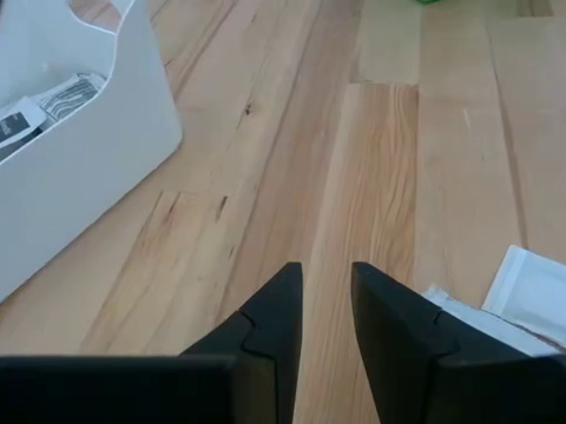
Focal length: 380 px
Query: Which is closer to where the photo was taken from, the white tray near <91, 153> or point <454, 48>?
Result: It looks like the white tray near <91, 153> is nearer.
